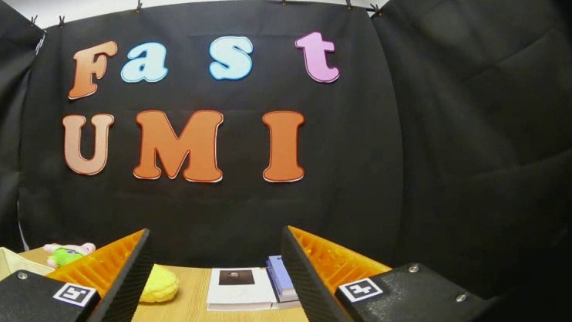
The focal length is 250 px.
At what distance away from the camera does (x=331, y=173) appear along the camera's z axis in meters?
0.947

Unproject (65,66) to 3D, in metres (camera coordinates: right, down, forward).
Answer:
(-1.114, -0.538, 0.842)

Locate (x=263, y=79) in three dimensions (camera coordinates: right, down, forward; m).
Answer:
(-0.079, -0.364, 0.940)

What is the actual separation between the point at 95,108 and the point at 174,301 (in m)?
0.951

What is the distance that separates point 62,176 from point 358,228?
129.1 cm

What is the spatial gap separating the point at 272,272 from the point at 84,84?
1.195m

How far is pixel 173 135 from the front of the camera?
0.886 metres

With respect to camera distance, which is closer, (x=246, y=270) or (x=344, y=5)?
(x=246, y=270)

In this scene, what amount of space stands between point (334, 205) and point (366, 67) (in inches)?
26.02

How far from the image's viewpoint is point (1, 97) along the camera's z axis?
1.929 feet

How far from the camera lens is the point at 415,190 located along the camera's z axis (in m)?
0.903

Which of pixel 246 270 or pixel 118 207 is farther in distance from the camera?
pixel 118 207

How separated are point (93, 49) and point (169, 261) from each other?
1209 mm

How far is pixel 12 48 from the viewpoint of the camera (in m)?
0.598

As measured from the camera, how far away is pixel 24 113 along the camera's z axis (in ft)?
2.430

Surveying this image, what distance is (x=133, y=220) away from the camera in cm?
84.3

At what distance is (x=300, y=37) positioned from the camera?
0.977m

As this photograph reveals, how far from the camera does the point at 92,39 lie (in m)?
0.875

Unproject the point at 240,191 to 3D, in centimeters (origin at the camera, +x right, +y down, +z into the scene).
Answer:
(-16.1, 13.0, 90.1)

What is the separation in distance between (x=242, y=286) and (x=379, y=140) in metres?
0.757

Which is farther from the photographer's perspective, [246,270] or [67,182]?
[67,182]
